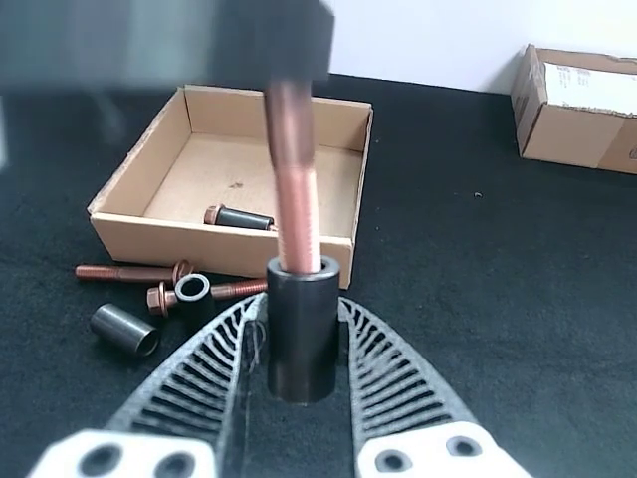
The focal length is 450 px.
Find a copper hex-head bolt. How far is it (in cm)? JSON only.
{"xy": [87, 273], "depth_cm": 27.3}
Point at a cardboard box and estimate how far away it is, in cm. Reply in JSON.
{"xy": [573, 100], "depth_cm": 35.7}
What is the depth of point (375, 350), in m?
0.107
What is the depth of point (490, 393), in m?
0.235
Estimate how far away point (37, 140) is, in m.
0.375
